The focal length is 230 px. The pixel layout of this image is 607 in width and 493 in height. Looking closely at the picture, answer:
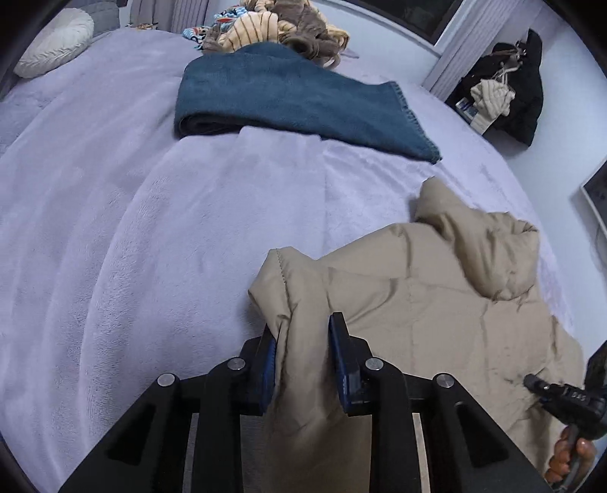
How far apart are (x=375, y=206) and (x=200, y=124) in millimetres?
217

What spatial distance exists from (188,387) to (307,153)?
0.782ft

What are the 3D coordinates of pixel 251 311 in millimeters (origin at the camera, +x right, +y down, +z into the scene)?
(-34, 33, 143)

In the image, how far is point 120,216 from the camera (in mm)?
128

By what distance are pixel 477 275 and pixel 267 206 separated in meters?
0.21

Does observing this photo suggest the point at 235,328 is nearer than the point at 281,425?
No

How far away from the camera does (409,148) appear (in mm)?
321

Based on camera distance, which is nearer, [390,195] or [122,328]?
[122,328]

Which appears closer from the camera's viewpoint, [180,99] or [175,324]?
[175,324]

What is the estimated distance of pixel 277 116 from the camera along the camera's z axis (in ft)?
0.79

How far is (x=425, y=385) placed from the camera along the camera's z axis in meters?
0.07

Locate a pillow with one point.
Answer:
(52,41)

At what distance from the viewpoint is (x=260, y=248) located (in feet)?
0.55

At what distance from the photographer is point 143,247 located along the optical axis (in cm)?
12.6

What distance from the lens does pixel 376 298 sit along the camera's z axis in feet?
0.45

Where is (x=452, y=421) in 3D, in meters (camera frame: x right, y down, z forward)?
(0.042, 0.047, 0.045)

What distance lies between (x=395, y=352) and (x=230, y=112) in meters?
0.27

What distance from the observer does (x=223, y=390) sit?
0.06 metres
